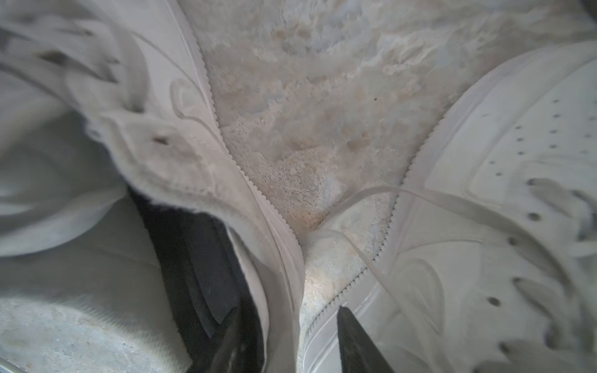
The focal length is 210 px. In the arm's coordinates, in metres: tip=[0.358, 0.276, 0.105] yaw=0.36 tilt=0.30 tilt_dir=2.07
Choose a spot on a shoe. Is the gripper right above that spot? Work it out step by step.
Shoe: pixel (525, 153)
Where the gripper would land: (294, 245)
Gap right in the image ≈ 0.109 m
Gap up in the image ≈ 0.070 m
Image right, in the arm's axes = (cos(yaw), sin(yaw)) = (cos(0.36), sin(0.36)) = (0.936, 0.352)
Image up, in the arm's axes = (-sin(yaw), cos(yaw)) = (-0.352, 0.936)
Move = gap right * image right + gap up * image up = 0.109 * (0.936, 0.352) + 0.070 * (-0.352, 0.936) = (0.077, 0.104) m
New position = tip + move = (0.358, 0.276) + (0.077, 0.104) = (0.435, 0.380) m
Length of the move = sqrt(0.077^2 + 0.104^2) = 0.129 m
Lined up (within 0.02 m)? 0.129 >= 0.02, so no
